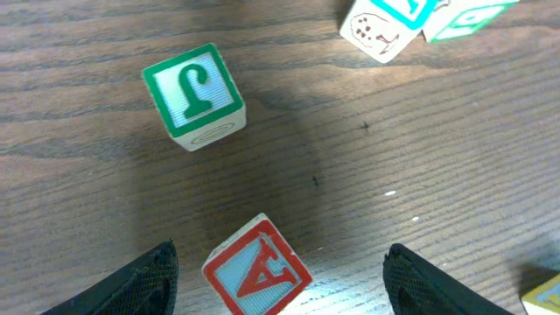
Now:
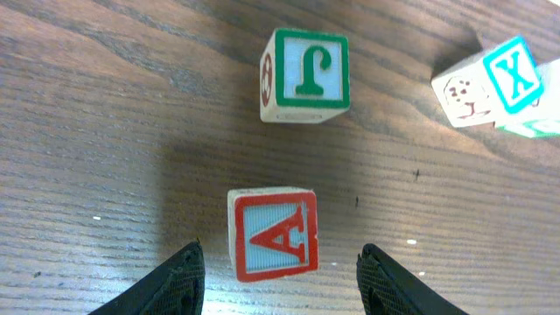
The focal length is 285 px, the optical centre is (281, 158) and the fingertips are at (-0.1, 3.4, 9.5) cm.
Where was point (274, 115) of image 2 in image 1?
[189, 144]
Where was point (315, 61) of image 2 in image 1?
[191, 80]
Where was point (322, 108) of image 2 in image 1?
[218, 119]
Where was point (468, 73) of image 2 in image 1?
[359, 9]
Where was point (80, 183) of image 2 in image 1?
[58, 281]
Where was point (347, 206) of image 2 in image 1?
[308, 189]
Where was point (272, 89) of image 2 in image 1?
[165, 125]
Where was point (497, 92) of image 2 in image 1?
[391, 15]
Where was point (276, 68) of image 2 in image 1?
[158, 105]
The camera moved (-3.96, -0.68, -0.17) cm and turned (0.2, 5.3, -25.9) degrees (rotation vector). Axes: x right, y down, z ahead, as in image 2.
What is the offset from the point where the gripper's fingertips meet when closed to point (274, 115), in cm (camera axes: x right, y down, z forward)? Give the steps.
In image 1: (189, 144)
Lens distortion: small
Without the rotation = (189, 144) rotated by (-0.2, -5.3, 25.9) degrees = (176, 98)
Parallax in x = 176 - 274 = -98 px
Pixels from centre = 176 - 281 = -105 px
Depth = (focal length · move right - pixels from centre · move ahead) / parallax = (285 · (-3.96) - (-105) · (-0.17)) / (-98) = (-1128.6 - 17.85) / (-98) = -1146.45 / (-98) = 11.7 cm
Right of the camera = (x - centre x) · depth / focal length = (274 - 281) · 11.7 / 285 = -0.3 cm
Down from the camera = (y - centre y) · depth / focal length = (115 - 158) · 11.7 / 285 = -1.8 cm
Offset = (right, down, depth) - fingertips = (-0.3, -1.8, 11.7) - (-0.1, 3.4, 9.5) = (-0.2, -5.2, 2.2) cm
Would closing now pinch that exact spot? no
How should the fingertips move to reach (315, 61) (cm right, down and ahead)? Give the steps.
In image 1: (191, 80)
Lens distortion: small
Without the rotation = (191, 80) rotated by (-0.2, -5.3, 25.9) degrees = (207, 41)
Parallax in x = 207 - 315 = -108 px
Pixels from centre = 207 - 281 = -74 px
Depth = (focal length · move right - pixels from centre · move ahead) / parallax = (285 · (-3.96) - (-74) · (-0.17)) / (-108) = (-1128.6 - 12.58) / (-108) = -1141.18 / (-108) = 10.6 cm
Right of the camera = (x - centre x) · depth / focal length = (315 - 281) · 10.6 / 285 = 1.3 cm
Down from the camera = (y - centre y) · depth / focal length = (61 - 158) · 10.6 / 285 = -3.6 cm
Offset = (right, down, depth) - fingertips = (1.3, -3.6, 10.6) - (-0.1, 3.4, 9.5) = (1.4, -7.0, 1.1) cm
Would closing now pinch that exact spot? no
